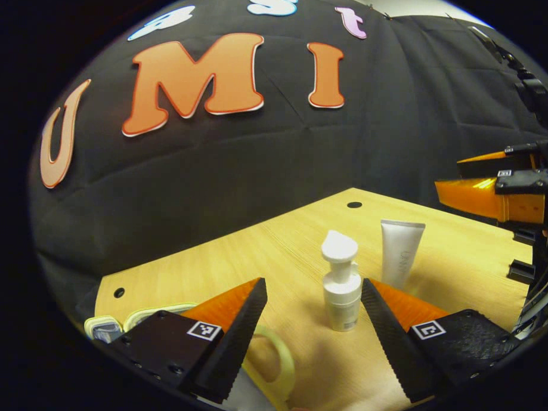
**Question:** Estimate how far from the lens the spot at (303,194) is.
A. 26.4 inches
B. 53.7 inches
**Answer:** A.

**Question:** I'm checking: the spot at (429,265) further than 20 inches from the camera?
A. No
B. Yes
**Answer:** A.

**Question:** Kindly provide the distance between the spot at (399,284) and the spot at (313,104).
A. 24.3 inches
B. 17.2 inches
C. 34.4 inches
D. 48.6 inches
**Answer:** A.

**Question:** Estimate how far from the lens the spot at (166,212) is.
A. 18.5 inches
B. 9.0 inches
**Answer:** A.

